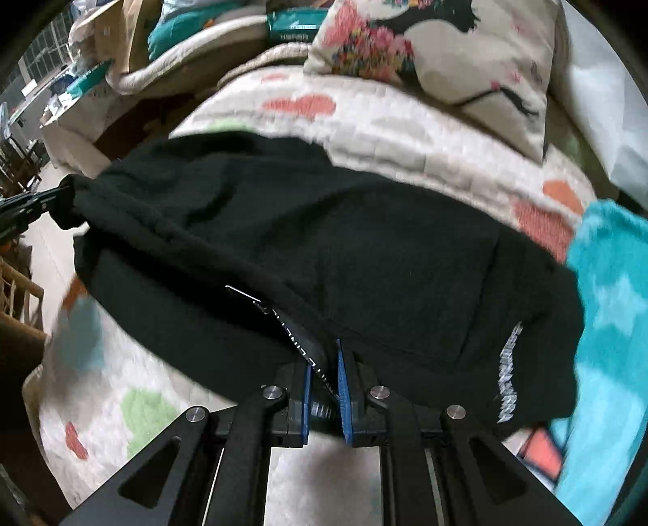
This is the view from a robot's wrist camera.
The estimated depth of point (128, 165) from the camera is 7.2 inches.
Point (416, 291) sits 5.7 inches from the camera.
For point (381, 428) versus point (403, 249), the deeper object is point (403, 249).
Going straight from point (416, 291) to point (389, 273) covers 0.8 inches.
The distance from the camera to point (389, 273) is 5.9 inches.
Going straight from point (369, 456) to point (128, 165) covers 13.1 inches.
